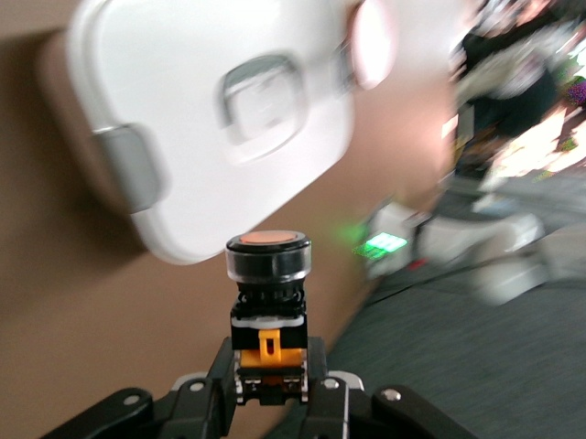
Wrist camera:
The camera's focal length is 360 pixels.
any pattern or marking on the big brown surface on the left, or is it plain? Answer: It looks plain brown, with just some shading and no clear pattern.
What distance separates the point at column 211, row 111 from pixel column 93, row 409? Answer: It's about 26.8 centimeters.
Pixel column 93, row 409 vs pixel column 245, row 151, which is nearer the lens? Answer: Closer: pixel column 93, row 409
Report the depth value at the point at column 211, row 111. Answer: The point at column 211, row 111 sits about 32.1 centimeters away.
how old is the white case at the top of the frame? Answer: Can't tell its age from a photo.
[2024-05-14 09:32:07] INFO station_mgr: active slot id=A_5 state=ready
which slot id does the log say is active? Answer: A_5
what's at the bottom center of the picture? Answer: It's a mostly black gripper mechanism with an orange part and a round cap on top.
